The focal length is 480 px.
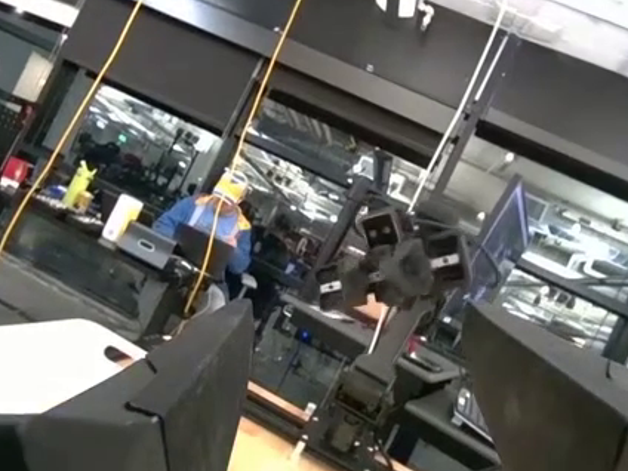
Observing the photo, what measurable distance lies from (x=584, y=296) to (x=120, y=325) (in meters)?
3.121

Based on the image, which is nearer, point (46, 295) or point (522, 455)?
point (522, 455)

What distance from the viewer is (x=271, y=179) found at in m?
3.474

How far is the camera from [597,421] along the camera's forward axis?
60mm

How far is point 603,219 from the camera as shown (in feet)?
10.898

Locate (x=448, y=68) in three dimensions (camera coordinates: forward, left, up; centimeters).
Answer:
(340.4, -94.6, 117.5)

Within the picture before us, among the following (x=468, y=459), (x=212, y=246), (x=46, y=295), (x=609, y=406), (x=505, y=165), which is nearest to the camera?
(x=609, y=406)

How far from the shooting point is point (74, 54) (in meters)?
3.454

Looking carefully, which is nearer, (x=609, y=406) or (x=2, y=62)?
(x=609, y=406)

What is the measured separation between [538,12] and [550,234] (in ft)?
4.871

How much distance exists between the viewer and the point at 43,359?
19.44 inches

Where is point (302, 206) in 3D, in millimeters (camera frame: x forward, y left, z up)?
(3446, 80, 204)

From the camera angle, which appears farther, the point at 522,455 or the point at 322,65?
the point at 322,65

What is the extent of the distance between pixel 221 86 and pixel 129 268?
183.9 centimetres

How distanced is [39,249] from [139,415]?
3856 millimetres

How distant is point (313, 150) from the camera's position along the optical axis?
351.1 centimetres

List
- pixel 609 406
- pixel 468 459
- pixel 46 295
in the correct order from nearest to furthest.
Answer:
pixel 609 406 < pixel 468 459 < pixel 46 295

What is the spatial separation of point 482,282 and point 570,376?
130.9 cm

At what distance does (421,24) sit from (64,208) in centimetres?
270.1

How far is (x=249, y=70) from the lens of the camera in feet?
11.181

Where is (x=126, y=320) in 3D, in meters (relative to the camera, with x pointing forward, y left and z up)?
(3.223, 1.270, -0.578)

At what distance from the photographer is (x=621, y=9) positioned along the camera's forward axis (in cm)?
289.2

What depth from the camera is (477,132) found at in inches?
133.65
